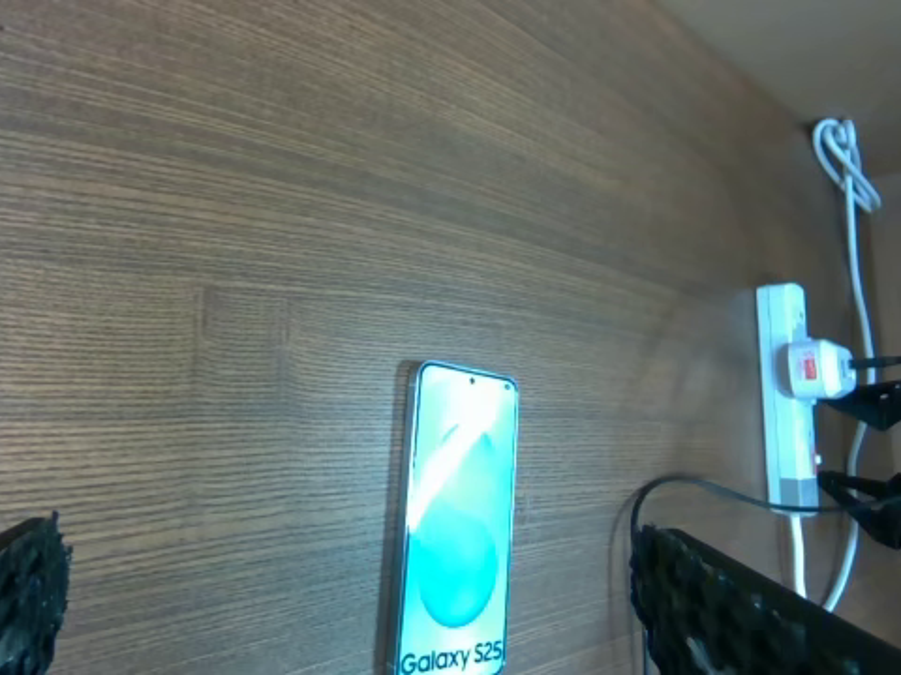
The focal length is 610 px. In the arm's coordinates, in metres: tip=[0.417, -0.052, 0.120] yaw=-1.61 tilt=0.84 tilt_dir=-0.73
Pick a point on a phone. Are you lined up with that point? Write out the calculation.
Phone: pixel (462, 409)
Going straight down, the gripper lands at: (120, 487)
Error right in the image ≈ 0.155 m
Error up in the image ≈ 0.032 m
Image right, in the arm's axes = (cos(yaw), sin(yaw)) = (cos(-1.61), sin(-1.61)) = (-0.039, -0.999)
Image up, in the arm's axes = (-sin(yaw), cos(yaw)) = (0.999, -0.039)
Move = error right × image right + error up × image up = 0.155 × (-0.039, -0.999) + 0.032 × (0.999, -0.039) = (0.026, -0.156) m
New position = tip + move = (0.417, -0.052) + (0.026, -0.156) = (0.443, -0.208) m
Length of the move = √(0.026² + (-0.156)²) = 0.158 m
Lined up (within 0.02 m)? 0.158 ≥ 0.02, so no
